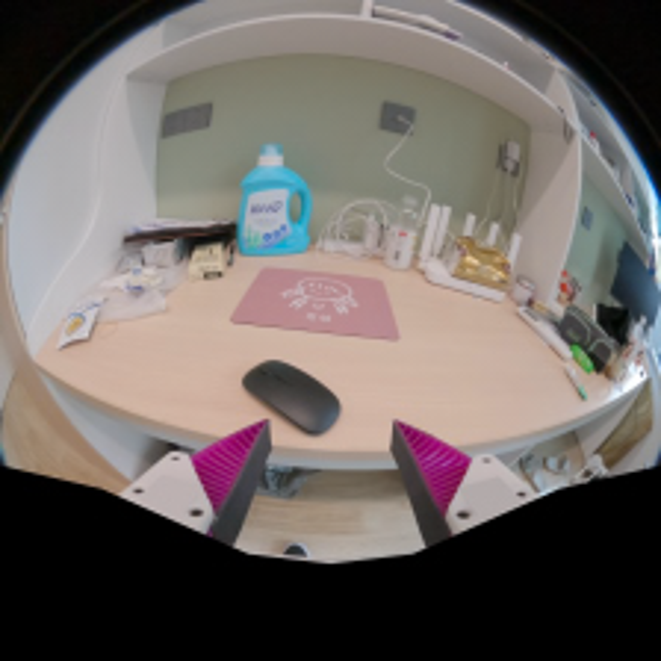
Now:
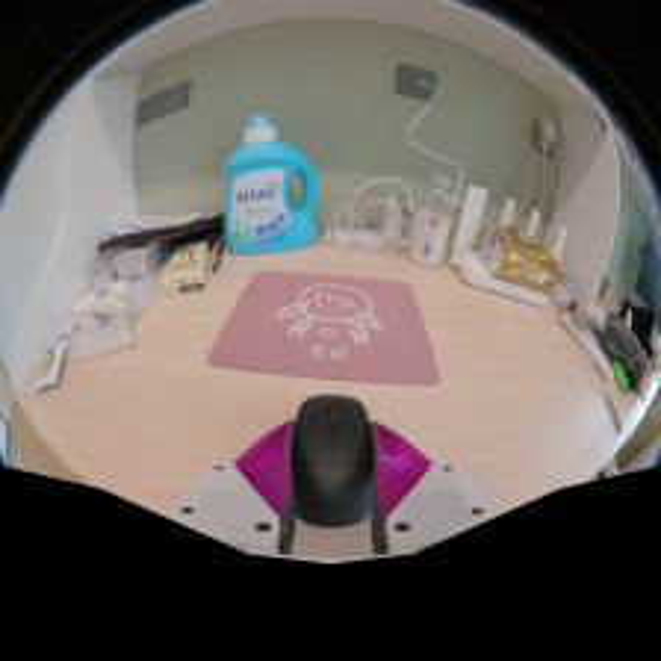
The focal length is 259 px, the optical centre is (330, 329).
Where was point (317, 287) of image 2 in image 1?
[310, 279]
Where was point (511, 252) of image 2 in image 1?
[467, 256]
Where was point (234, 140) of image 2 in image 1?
[250, 163]
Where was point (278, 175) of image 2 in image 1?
[284, 194]
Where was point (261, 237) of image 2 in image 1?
[267, 242]
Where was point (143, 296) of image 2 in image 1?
[172, 278]
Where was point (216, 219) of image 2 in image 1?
[229, 227]
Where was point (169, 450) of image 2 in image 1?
[201, 372]
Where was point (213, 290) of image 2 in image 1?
[230, 278]
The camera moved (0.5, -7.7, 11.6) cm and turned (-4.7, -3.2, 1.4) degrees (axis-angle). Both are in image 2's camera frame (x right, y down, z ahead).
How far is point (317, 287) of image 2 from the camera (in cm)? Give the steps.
In image 1: (310, 279)
Lens distortion: small
Corrected for the turn = (310, 279) rotated by (4.7, 3.2, -1.4) degrees = (323, 257)
Disparity in y = 257 - 287 = -30 px
Pixels from centre = 257 - 329 = -72 px
Depth = (focal length * move down - pixels from centre * move ahead) / disparity = (259 * (-7.7) - (-72) * 11.6) / (-30) = (-1994.3 - (-835.2)) / (-30) = -1159.1 / (-30) = 38.6 cm
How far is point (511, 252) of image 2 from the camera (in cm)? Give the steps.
In image 1: (467, 256)
Lens distortion: too large to triangulate
Depth by eye ~ 38.3 cm
